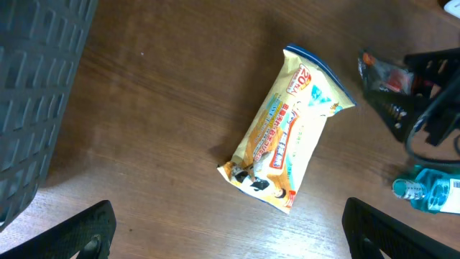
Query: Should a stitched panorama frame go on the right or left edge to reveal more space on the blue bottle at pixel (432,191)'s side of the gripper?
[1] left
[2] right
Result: 2
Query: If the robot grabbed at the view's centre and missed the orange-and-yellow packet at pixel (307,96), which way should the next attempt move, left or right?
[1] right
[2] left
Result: 1
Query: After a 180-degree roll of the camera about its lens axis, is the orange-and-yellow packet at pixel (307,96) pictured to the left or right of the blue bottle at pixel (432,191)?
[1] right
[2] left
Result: 1
